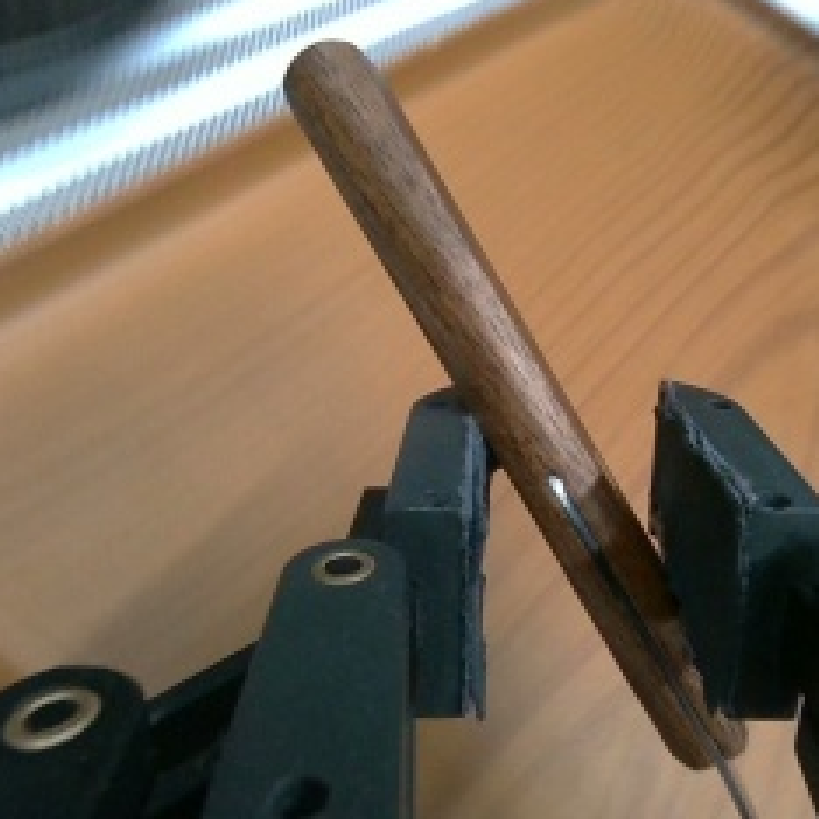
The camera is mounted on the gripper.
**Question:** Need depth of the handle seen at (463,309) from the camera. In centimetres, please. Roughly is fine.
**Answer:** about 9 centimetres

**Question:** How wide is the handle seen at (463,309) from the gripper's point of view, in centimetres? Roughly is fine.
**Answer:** about 1 centimetre

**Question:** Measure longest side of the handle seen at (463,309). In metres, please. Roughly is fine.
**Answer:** about 0.10 metres

